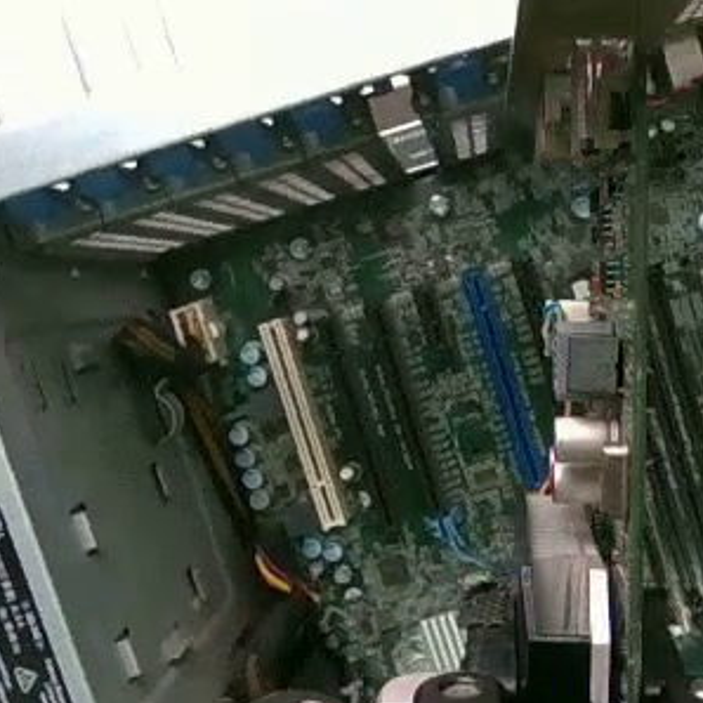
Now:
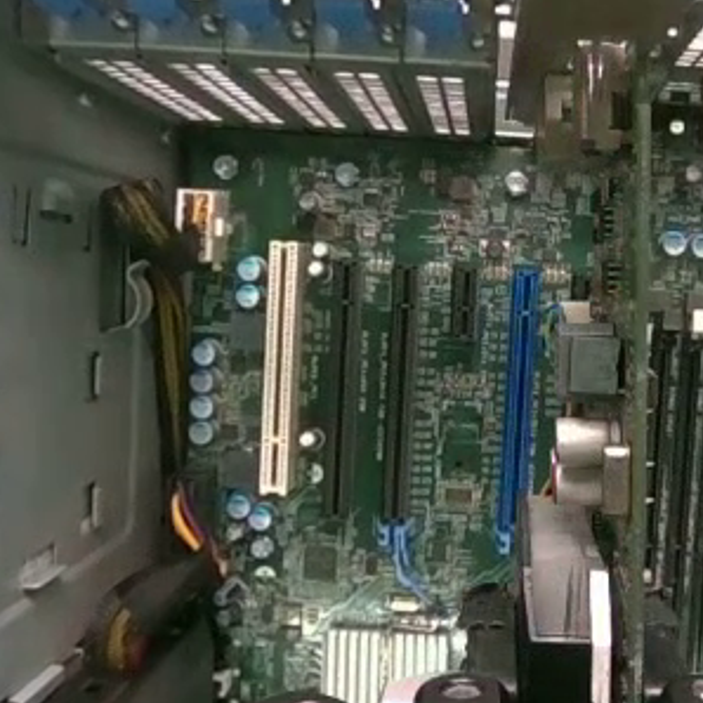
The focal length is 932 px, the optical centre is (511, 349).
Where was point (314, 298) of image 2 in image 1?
[311, 358]
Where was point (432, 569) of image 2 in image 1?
[486, 542]
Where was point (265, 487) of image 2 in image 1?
[327, 524]
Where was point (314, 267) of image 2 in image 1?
[301, 334]
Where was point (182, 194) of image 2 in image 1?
[175, 314]
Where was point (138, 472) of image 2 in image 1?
[221, 548]
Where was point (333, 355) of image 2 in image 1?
[342, 398]
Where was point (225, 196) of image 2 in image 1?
[209, 303]
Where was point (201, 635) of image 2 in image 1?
[319, 660]
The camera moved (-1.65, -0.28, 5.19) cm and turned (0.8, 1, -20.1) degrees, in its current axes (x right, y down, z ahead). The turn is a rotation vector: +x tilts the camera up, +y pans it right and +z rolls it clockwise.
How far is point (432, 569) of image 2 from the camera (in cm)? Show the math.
Match in image 1: (486, 542)
Lens distortion: small
Without the rotation = (486, 542) rotated by (-0.8, -1, 20.1) degrees = (403, 532)
Disparity in y = 532 - 569 = -37 px
Pixels from centre = 532 - 349 = 183 px
Depth = (focal length * move down - pixels from centre * move ahead) / disparity = (932 * (-0.28) - 183 * 5.19) / (-37) = (-260.96 - 949.77) / (-37) = -1210.73 / (-37) = 32.7 cm
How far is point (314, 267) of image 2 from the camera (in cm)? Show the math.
Match in image 1: (301, 334)
Lens distortion: small
Without the rotation = (301, 334) rotated by (-0.8, -1, 20.1) degrees = (300, 272)
Disparity in x = 300 - 314 = -14 px
Pixels from centre = 300 - 511 = -211 px
Depth = (focal length * move right - pixels from centre * move ahead) / disparity = (932 * (-1.65) - (-211) * 5.19) / (-14) = (-1537.8 - (-1095.09)) / (-14) = -442.71 / (-14) = 31.6 cm
